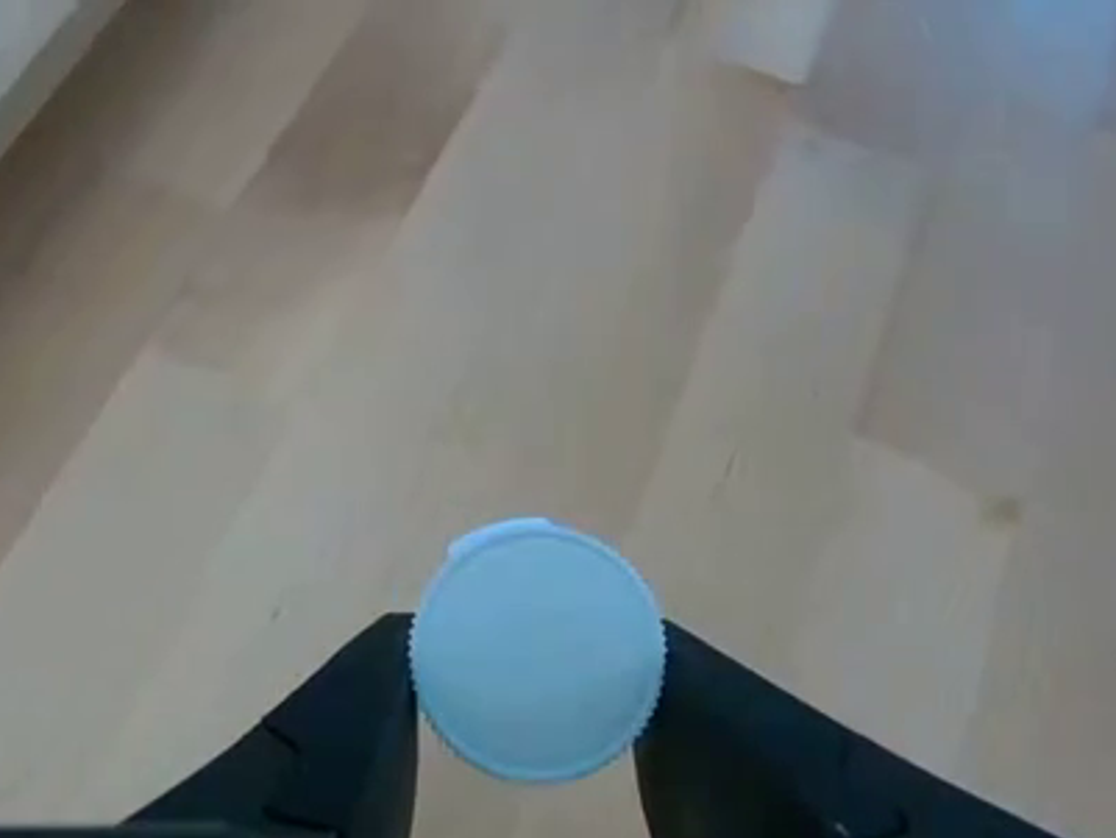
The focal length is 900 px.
Question: Does the small white-capped bottle at x=538, y=650 stretch wider than 3.9 cm?
Answer: nope

Question: If I'm looking through this camera, how far away is the small white-capped bottle at x=538, y=650 (cm)?
Answer: 9.1 cm

